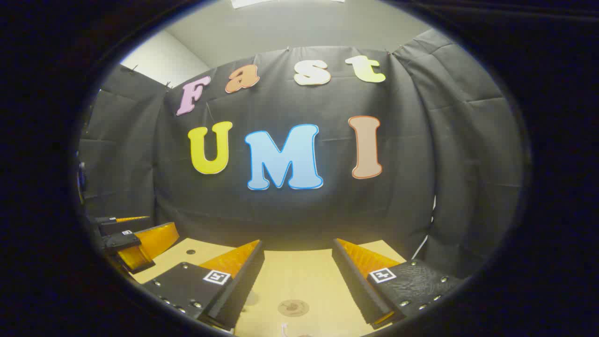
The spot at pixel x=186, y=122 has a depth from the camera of 62.2 centimetres.
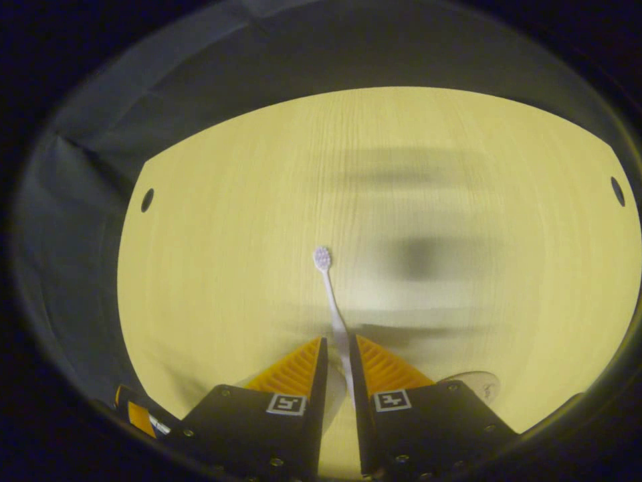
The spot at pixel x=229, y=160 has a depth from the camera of 21.9 centimetres.
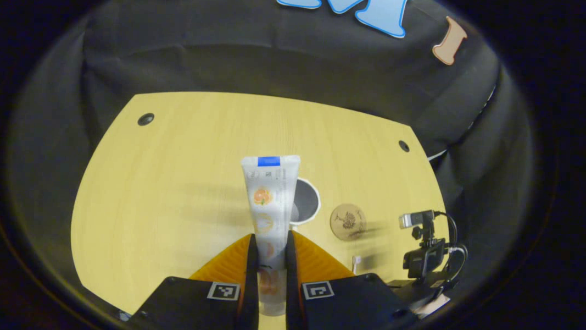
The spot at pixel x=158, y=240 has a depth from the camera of 22.5 centimetres.
